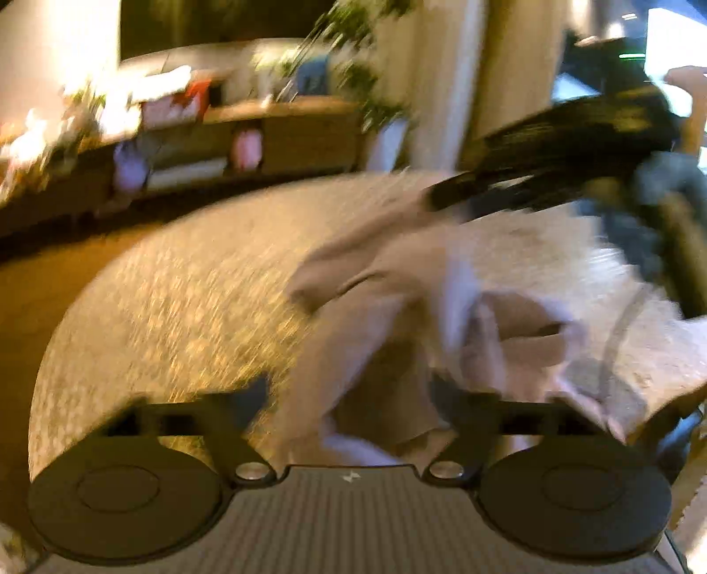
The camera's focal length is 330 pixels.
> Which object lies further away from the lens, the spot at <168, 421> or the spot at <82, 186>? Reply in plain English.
The spot at <82, 186> sits farther back.
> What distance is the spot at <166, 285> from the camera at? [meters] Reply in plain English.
I'd say 0.353 m.
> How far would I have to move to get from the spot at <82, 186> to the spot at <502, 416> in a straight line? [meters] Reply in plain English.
Roughly 1.789 m in a straight line.
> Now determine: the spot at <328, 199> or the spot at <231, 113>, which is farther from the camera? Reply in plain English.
The spot at <231, 113>, it's more distant.
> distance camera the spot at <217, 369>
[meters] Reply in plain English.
0.277 m from the camera.
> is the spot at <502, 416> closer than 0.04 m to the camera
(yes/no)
No.
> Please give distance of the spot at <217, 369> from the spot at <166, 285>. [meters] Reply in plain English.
Close to 0.151 m.
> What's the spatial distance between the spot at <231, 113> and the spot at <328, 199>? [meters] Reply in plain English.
Roughly 1.098 m in a straight line.
